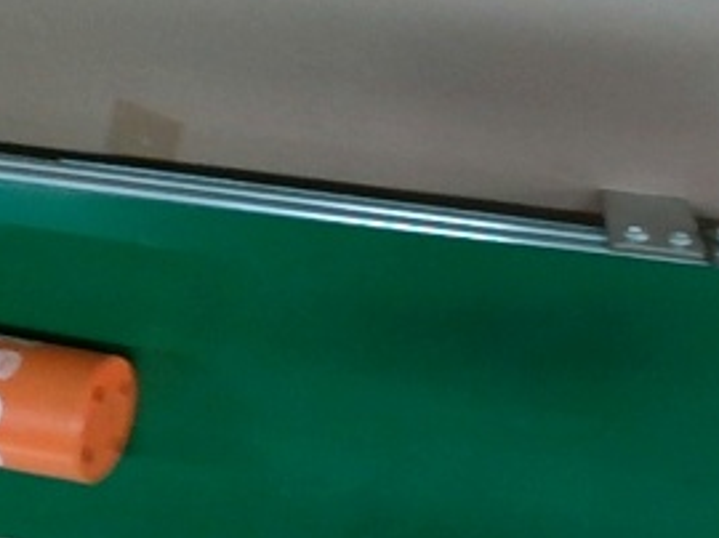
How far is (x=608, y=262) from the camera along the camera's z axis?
0.337 metres

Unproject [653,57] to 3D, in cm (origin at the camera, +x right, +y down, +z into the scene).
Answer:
(11.1, -8.0, 37.6)

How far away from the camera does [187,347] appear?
1.247ft

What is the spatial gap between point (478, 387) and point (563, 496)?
5.3 cm

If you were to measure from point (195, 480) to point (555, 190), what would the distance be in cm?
17.6

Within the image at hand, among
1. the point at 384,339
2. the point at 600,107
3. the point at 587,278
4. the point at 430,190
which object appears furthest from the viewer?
the point at 430,190

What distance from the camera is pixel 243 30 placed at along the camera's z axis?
408 millimetres

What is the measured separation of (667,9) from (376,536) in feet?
0.736

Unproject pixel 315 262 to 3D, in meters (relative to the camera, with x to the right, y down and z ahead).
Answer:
(-0.014, -0.002, 0.358)

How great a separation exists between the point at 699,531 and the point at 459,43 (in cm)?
20.3

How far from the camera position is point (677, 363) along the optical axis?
34.5 centimetres

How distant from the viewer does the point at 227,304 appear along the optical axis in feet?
1.217

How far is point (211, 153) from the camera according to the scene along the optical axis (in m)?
0.429

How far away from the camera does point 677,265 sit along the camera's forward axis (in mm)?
333

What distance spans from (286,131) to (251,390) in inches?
4.16

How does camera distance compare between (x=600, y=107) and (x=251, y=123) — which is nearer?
(x=600, y=107)

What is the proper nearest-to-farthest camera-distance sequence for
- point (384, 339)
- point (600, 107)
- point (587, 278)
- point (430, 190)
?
point (587, 278), point (384, 339), point (600, 107), point (430, 190)

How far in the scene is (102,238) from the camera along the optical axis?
373 millimetres

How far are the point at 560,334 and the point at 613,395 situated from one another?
30 mm

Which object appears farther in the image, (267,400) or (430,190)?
(430,190)

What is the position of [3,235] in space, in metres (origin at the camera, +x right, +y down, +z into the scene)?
(-0.122, -0.012, 0.381)

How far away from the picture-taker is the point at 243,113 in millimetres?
420

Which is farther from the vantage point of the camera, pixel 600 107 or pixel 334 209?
pixel 600 107
